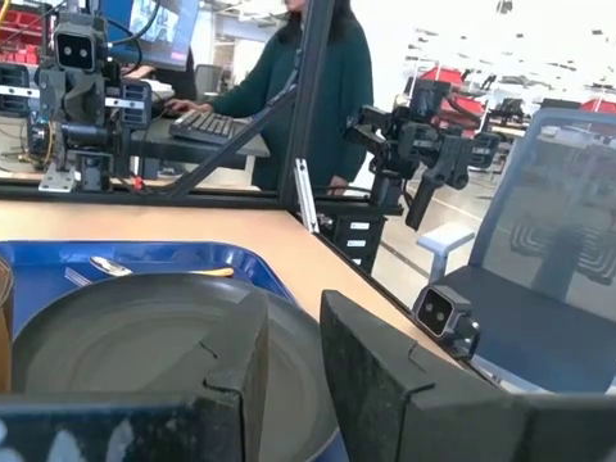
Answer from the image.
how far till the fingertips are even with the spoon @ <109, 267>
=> roughly 34.2 centimetres
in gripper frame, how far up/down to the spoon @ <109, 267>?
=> 14.4 centimetres down
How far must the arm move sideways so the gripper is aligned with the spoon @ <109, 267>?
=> 18.3 centimetres to the left
